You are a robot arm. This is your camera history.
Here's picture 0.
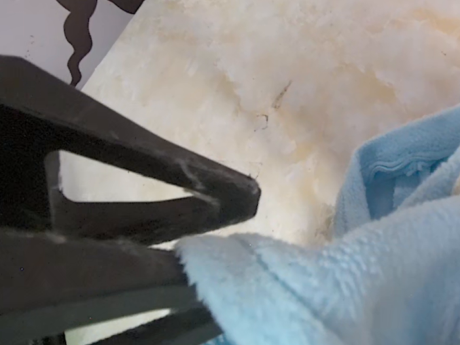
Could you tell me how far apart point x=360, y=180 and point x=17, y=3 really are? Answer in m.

0.500 metres

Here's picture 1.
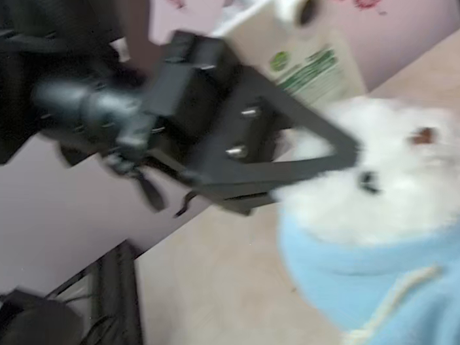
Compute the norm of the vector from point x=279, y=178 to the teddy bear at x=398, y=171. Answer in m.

0.063 metres

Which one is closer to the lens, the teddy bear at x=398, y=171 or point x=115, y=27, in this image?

The teddy bear at x=398, y=171

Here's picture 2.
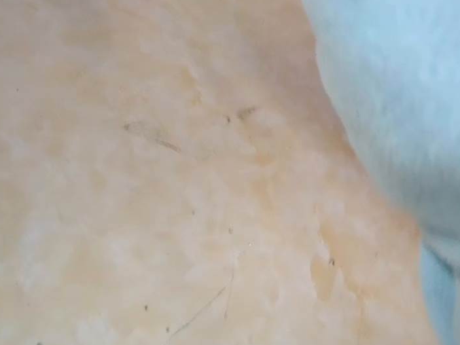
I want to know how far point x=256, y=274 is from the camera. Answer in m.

0.267 metres

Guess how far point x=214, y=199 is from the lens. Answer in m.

0.307 metres

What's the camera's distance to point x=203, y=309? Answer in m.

0.258 metres

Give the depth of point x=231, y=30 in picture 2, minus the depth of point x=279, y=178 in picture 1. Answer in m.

0.221 metres

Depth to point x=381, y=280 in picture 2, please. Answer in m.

0.254 metres

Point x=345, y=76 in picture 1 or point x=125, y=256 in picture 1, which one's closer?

Point x=345, y=76 in picture 1

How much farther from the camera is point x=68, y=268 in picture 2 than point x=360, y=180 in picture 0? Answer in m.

0.080 metres

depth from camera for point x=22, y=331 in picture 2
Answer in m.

0.265 metres

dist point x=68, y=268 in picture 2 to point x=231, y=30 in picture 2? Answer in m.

0.254 metres

